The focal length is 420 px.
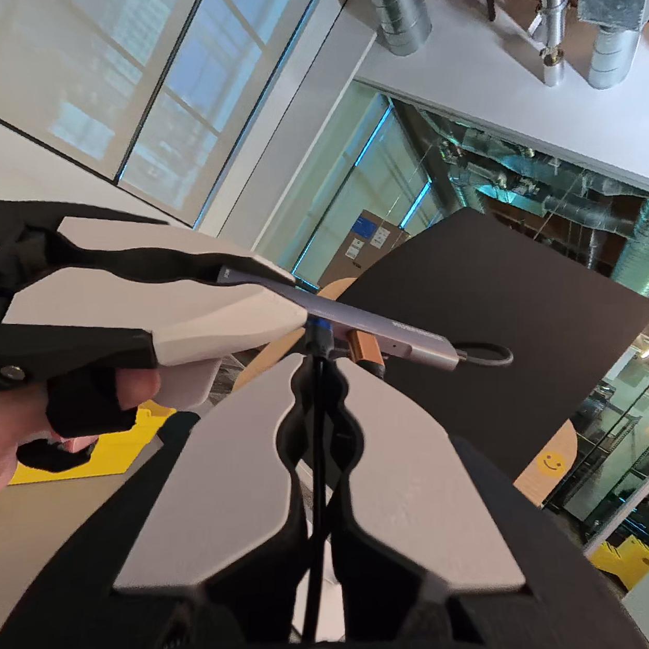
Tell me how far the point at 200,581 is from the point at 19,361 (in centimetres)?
8.7

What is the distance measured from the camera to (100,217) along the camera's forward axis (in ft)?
0.580

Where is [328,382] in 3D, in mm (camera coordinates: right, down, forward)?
(1, 18, 123)

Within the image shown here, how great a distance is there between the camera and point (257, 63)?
3.383 metres

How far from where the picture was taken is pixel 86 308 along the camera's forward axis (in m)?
0.130

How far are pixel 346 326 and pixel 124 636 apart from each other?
12.1cm

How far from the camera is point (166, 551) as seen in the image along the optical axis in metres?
0.065

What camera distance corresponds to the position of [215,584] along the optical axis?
5.9cm

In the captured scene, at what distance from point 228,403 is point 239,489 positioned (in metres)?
0.030

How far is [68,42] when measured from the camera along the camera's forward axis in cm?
252.7

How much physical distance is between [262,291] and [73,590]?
107 millimetres

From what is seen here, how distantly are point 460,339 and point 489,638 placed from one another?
45.1 centimetres

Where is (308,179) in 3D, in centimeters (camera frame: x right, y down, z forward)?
(-13.0, -121.3, 380.4)

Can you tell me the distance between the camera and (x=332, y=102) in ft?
11.292

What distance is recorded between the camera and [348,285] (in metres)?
0.547

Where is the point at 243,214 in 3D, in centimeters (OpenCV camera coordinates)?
(-67.3, -89.4, 366.5)

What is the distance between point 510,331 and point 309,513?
32.2cm

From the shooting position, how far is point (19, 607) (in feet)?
0.184
